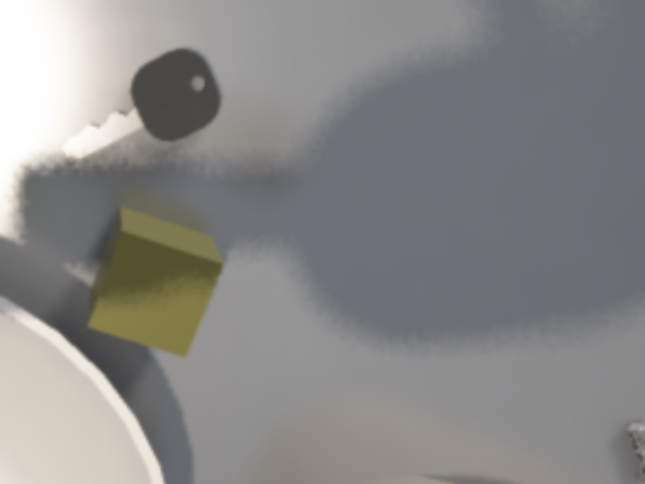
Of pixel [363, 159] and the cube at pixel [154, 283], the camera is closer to the cube at pixel [154, 283].
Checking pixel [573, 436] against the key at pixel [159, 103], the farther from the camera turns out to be pixel [573, 436].
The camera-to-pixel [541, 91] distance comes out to 239 mm.
